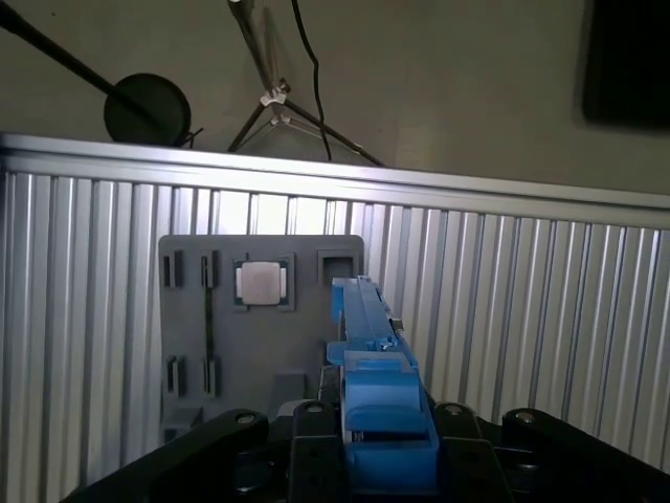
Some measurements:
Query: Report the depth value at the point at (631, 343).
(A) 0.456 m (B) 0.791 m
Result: (A) 0.456 m
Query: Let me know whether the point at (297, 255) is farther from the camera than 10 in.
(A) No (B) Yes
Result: (B) Yes
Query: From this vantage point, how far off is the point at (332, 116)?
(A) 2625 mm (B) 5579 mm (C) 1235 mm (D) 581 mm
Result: (C) 1235 mm
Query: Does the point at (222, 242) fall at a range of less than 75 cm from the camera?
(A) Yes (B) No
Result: (A) Yes
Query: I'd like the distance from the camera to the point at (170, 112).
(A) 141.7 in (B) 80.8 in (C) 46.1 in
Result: (C) 46.1 in
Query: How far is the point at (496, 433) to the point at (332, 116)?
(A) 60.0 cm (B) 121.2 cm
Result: (B) 121.2 cm
